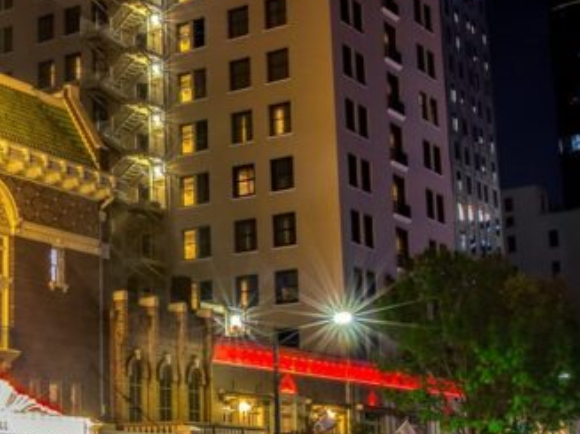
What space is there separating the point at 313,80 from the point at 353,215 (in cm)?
796

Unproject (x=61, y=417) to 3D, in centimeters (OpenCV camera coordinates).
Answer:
(-742, 653, 3919)

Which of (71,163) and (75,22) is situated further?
(75,22)

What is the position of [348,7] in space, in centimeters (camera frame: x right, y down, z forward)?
(338, -1229, 7278)

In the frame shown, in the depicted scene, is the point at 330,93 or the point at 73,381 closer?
the point at 73,381

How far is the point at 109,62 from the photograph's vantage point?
72916 mm

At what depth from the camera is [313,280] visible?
67.8 m

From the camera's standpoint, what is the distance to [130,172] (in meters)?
72.5

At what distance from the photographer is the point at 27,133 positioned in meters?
45.3

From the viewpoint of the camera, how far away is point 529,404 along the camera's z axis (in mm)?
54939

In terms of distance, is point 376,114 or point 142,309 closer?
point 142,309

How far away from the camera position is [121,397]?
1823 inches

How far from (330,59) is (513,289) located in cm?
2019

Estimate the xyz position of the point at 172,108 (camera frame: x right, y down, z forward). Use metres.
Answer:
(-7.09, -6.58, 73.92)

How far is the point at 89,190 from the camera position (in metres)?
46.6

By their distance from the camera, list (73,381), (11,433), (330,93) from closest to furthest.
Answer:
(11,433) → (73,381) → (330,93)

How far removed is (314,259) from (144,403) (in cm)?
2217

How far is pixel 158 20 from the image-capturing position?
7523 centimetres

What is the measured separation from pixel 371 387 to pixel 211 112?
18912 millimetres

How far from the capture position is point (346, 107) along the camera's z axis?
231 ft

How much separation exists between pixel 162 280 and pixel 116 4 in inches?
681

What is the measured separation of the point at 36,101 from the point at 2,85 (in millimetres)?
2108

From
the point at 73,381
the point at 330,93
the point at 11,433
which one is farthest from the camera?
the point at 330,93
